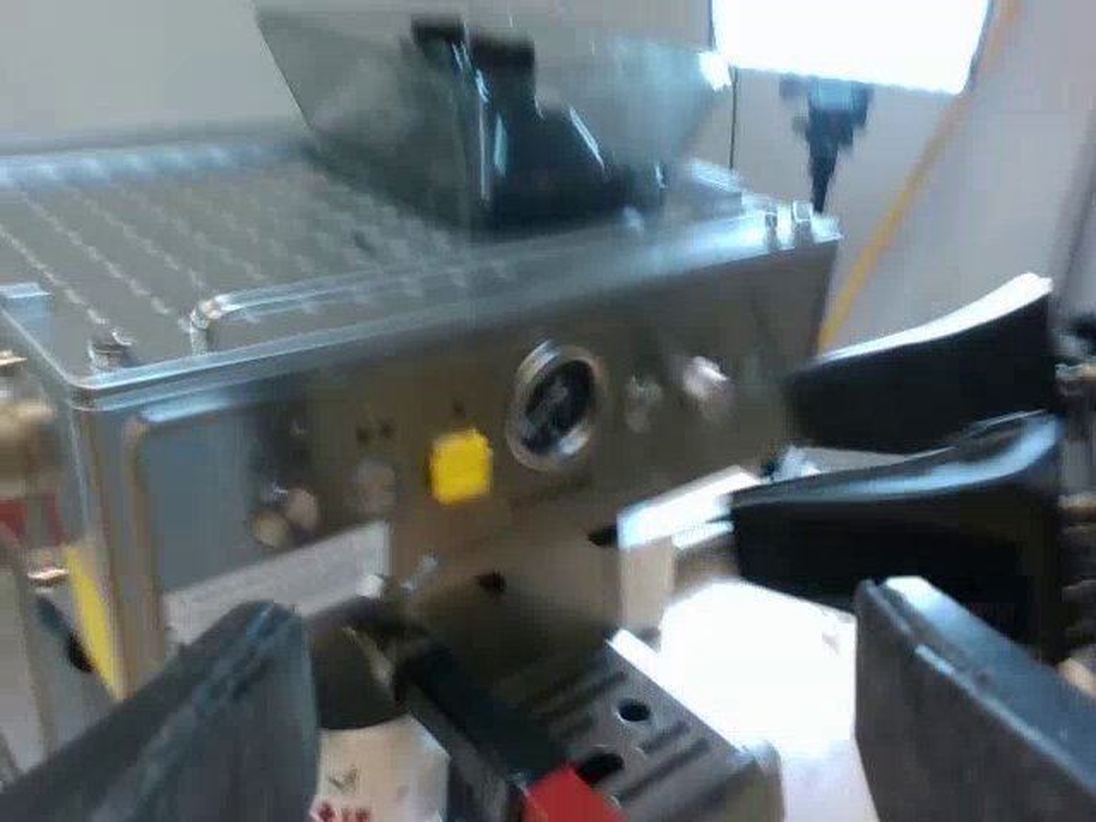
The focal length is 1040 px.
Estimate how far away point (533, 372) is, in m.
0.344
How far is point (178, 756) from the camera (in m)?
0.085
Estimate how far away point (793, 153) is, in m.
1.425
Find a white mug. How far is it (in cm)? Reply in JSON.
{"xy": [351, 762], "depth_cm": 40.4}
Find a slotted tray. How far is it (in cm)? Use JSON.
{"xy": [668, 728], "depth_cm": 54.9}
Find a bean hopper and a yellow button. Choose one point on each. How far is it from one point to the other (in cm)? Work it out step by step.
Bean hopper: pixel (497, 103), depth ≈ 36.6 cm
Yellow button: pixel (459, 464), depth ≈ 33.1 cm
Offset across the image ≈ 12.6 cm
Depth offset = 36.6 - 33.1 = 3.5 cm
Straight-line distance = √(offset across the image² + depth offset²) = √(12.6² + 3.5²) = 13.1 cm
